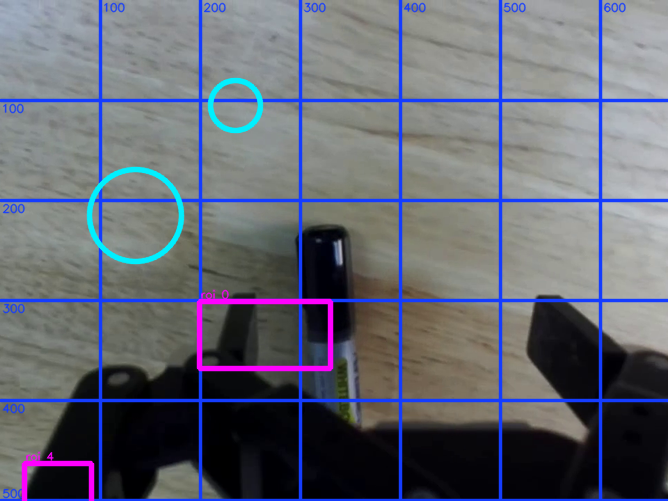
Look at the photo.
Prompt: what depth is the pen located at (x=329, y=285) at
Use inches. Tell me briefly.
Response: Around 6.9 inches.

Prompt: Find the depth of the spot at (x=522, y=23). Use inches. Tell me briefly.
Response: That's 7.1 inches.

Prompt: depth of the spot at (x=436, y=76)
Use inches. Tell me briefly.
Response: It's 7.1 inches away.

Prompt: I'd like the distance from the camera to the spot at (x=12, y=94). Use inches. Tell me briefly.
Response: Looks like 6.9 inches.

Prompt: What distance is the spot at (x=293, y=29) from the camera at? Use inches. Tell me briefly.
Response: I'd say 6.9 inches.

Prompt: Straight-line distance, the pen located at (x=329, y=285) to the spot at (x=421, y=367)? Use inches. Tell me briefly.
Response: It's about 2.1 inches.

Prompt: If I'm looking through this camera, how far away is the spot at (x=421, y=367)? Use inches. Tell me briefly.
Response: Roughly 7.8 inches.

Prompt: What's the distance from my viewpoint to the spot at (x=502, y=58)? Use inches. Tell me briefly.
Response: It's 7.2 inches away.

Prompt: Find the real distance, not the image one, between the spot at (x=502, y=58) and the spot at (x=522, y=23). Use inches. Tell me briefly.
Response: Straight line: 0.5 inches.

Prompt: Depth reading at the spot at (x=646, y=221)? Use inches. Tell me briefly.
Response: 7.6 inches.

